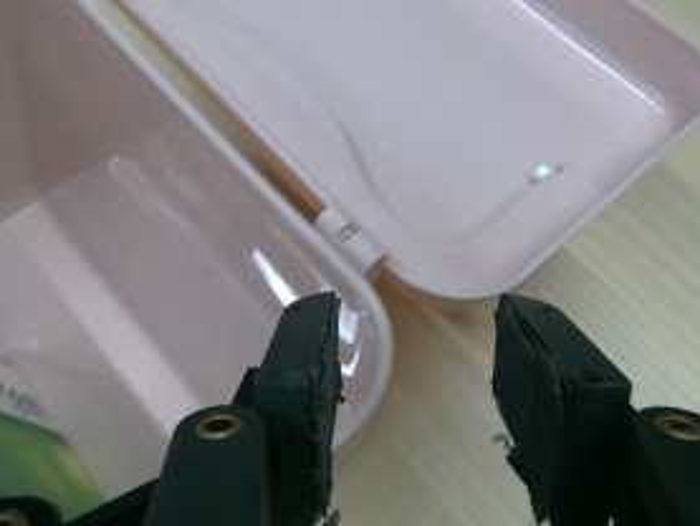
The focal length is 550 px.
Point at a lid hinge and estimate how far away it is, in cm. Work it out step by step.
Location: (337, 226)
Opposite edges: (323, 212), (380, 269)
Apparent span = √((380 − 323)² + (269 − 212)²) = 81 px
True span ≈ 2.1 cm
Distance from the camera = focal length × true span / apparent span = 550 × 2.1 / 81 = 14.3 cm
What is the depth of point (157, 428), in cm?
24.6
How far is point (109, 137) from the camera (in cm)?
27.7
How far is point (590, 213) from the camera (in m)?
0.166
